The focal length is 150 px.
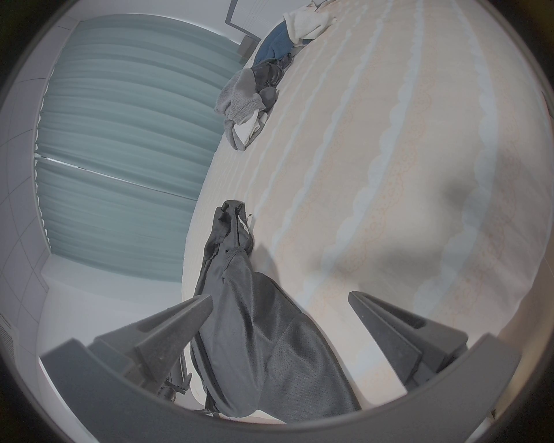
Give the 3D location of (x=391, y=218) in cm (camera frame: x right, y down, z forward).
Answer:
(8.2, -0.2, 9.1)

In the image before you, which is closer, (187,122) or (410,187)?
(410,187)

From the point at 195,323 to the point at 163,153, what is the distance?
68.95 inches

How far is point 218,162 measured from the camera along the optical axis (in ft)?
2.55

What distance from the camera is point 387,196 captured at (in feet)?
0.31

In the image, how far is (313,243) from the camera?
0.14 metres

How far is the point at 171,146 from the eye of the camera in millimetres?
1213

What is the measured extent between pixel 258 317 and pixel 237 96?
441 mm

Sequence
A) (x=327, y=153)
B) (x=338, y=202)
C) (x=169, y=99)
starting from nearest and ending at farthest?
(x=338, y=202), (x=327, y=153), (x=169, y=99)

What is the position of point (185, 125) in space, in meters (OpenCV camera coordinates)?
(-0.891, -0.938, 1.168)

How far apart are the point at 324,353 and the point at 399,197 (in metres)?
0.13

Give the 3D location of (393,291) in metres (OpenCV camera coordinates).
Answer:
(0.077, 0.046, 0.078)

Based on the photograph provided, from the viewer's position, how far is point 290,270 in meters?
0.16

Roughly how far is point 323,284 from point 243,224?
17.9cm

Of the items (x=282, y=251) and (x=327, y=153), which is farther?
(x=282, y=251)

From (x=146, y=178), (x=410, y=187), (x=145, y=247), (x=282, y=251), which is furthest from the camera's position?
(x=145, y=247)

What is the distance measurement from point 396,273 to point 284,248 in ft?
0.40

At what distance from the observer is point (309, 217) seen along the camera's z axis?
0.16 metres

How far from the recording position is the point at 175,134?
46.12 inches

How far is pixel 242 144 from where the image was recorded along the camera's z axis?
38.5cm

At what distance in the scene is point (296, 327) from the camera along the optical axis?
0.12 metres

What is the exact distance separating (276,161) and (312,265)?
7.07 inches

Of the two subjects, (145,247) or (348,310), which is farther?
(145,247)
